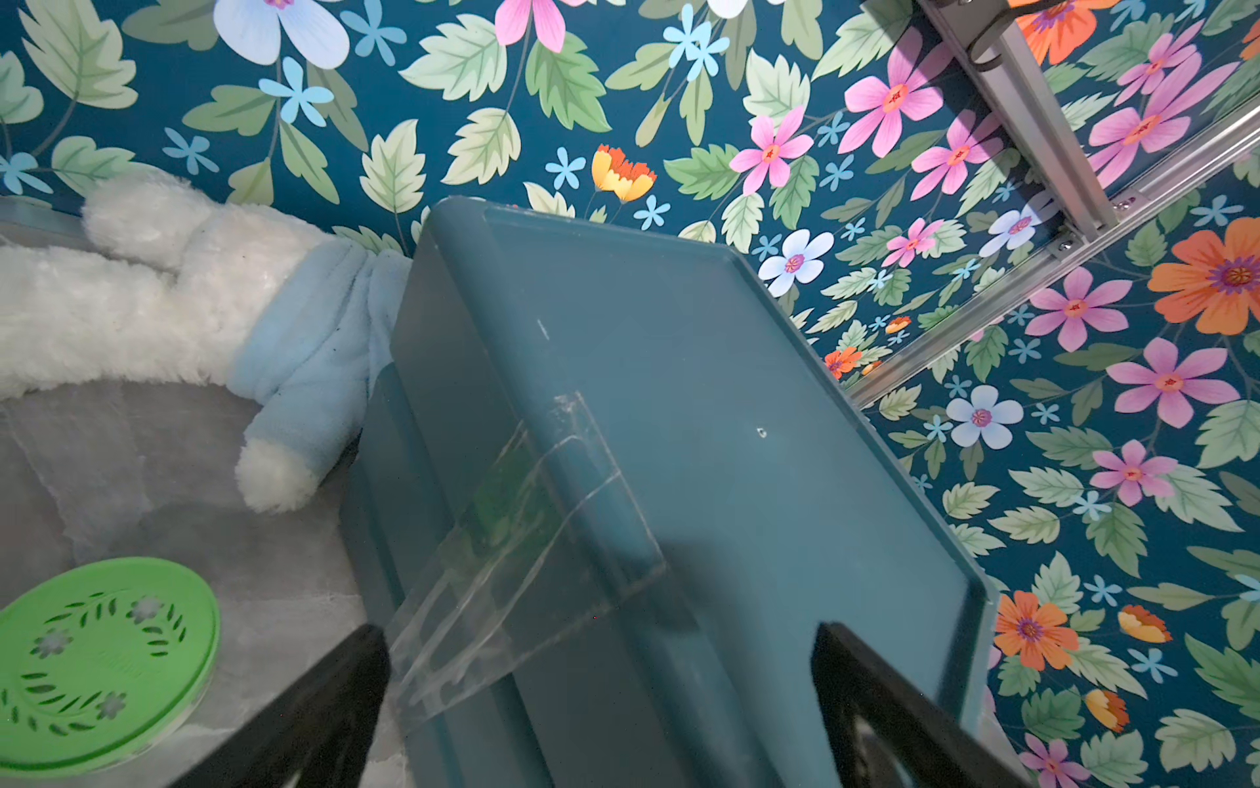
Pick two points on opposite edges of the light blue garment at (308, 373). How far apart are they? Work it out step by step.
Real size: about 12.3 cm
Edge pixels: (272, 441), (373, 254)
Apparent size = sqrt((373 - 272)^2 + (441 - 254)^2) = 213 px
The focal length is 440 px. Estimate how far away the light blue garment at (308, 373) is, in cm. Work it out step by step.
Depth = focal length * real size / apparent size = 440 * 12.3 / 213 = 25.4 cm
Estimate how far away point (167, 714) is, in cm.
16.5
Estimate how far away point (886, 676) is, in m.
0.075
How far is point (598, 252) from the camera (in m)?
0.176
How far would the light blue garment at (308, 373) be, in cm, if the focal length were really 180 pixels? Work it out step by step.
Depth = focal length * real size / apparent size = 180 * 12.3 / 213 = 10.4 cm
